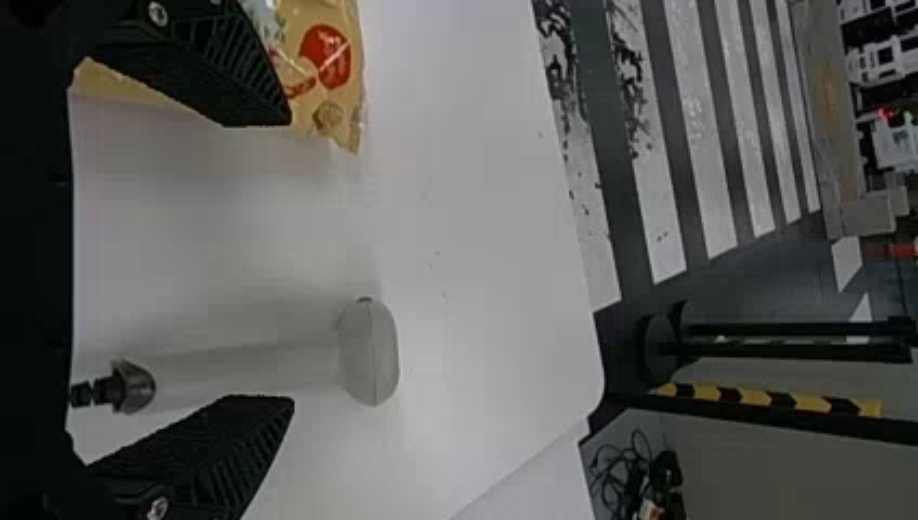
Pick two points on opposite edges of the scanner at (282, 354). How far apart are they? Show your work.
Real size ≈ 14.8 cm
Edges: (114, 360), (397, 351)
Size in pixels = √((397 - 114)² + (360 - 351)²) = 283 px
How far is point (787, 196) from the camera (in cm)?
416.1
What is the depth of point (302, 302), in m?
0.324
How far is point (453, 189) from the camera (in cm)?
42.9
